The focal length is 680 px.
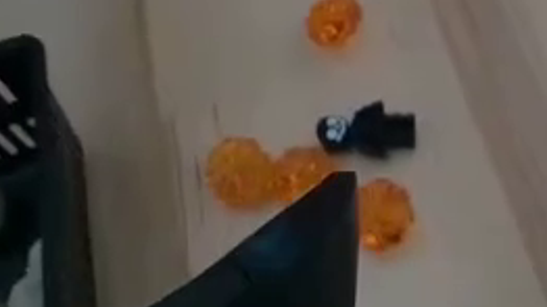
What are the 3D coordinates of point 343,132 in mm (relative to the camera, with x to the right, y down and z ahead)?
(25, -7, 237)

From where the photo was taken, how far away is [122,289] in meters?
0.247

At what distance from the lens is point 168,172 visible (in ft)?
0.856

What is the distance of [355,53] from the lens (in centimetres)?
26.1

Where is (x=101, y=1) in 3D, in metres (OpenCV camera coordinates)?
(-0.072, -0.066, 0.302)

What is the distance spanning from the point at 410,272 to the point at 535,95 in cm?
7.9

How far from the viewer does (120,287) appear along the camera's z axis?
0.812 feet

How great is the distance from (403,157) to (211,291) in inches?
6.96

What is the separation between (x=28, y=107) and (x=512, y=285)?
0.174 m

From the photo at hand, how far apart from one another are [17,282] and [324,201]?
0.170 metres

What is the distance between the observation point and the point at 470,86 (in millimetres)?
243

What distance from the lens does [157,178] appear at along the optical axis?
26.1cm

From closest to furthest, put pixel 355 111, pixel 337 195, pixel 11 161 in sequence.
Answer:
pixel 337 195
pixel 355 111
pixel 11 161

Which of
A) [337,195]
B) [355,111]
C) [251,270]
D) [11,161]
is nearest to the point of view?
[251,270]

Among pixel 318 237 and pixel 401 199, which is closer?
pixel 318 237

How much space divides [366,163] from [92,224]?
10.0 centimetres

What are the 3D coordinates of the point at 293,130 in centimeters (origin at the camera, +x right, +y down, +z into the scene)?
(0.8, -0.9, 25.5)

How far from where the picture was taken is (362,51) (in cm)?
26.1

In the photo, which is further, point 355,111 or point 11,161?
point 11,161

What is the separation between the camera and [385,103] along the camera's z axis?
9.82 inches

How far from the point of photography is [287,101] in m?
0.260

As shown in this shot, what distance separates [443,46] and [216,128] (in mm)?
91
